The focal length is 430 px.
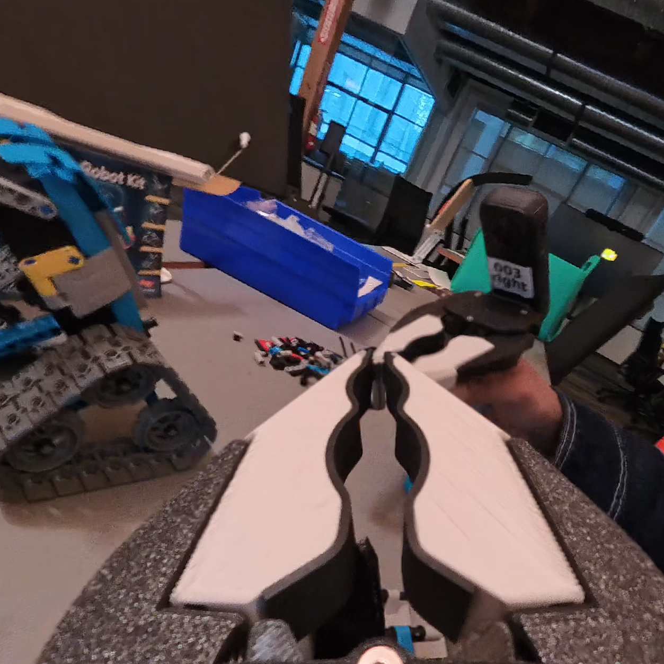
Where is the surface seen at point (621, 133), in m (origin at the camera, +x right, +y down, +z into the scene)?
(3.372, -2.240, 4.906)

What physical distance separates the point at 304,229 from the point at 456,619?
0.781 m

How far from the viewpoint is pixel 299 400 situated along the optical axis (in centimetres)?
10.7

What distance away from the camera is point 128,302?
0.259 metres

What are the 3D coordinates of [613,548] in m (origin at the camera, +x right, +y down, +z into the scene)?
(0.047, 0.036, 0.061)

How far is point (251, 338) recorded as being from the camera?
50.8 centimetres

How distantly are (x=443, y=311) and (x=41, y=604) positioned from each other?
0.953ft

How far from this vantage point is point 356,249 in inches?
31.58

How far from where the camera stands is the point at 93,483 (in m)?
0.243

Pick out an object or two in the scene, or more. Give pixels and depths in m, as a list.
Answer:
- grey table (15, 576): 0.187 m

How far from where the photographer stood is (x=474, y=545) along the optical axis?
0.211 ft

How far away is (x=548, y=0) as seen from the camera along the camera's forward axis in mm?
4242

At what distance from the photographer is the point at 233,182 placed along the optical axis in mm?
555

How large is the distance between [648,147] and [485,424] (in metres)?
6.210
